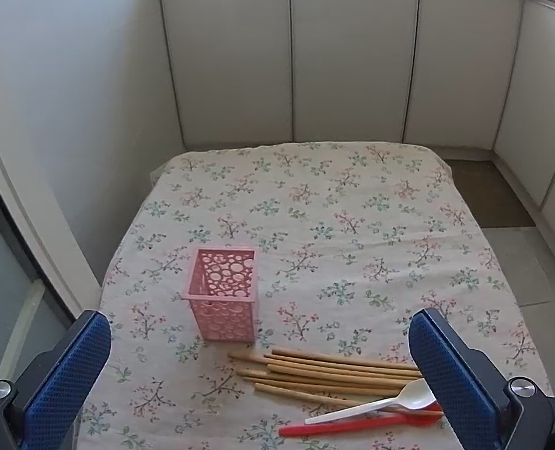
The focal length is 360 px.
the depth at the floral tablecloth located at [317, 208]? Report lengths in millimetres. Around 636 mm
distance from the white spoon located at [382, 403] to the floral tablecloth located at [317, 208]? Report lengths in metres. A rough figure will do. Around 0.37 m
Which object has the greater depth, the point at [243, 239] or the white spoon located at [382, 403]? The point at [243, 239]
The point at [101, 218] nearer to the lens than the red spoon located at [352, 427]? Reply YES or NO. NO
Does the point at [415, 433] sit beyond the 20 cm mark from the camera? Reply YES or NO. YES
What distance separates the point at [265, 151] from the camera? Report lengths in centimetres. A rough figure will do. Around 77 cm
